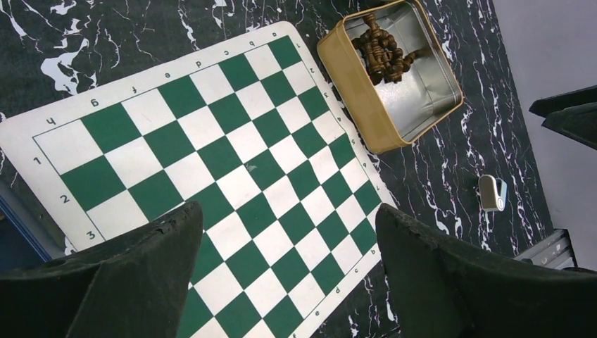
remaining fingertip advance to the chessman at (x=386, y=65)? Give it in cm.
Still 33.7cm.
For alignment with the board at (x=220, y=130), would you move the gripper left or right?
I'd say left.
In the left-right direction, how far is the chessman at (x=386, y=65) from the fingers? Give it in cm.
14.5cm to the right, approximately.
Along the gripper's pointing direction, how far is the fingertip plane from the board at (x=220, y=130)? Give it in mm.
About 162mm.
